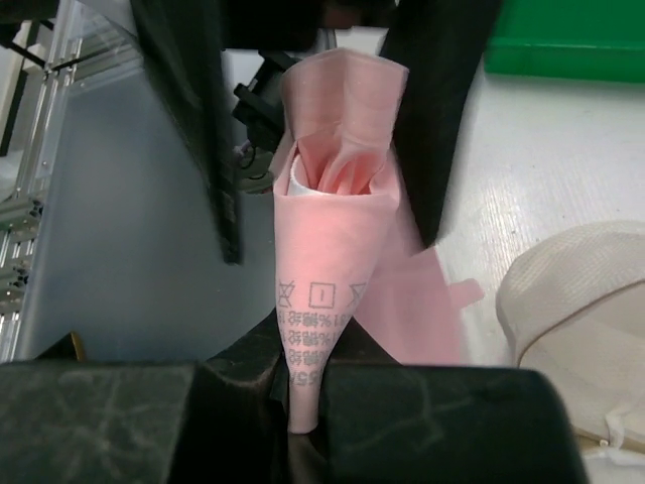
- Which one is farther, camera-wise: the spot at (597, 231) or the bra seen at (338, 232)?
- It would be the spot at (597, 231).
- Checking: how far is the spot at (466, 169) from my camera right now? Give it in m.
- It's 0.458m away.
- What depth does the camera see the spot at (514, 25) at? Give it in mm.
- Roughly 501mm.
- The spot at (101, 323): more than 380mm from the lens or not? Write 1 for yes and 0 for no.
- 1
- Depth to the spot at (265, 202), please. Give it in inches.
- Somewhere near 20.6in.
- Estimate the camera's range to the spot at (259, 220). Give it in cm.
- I'd say 51.7cm.
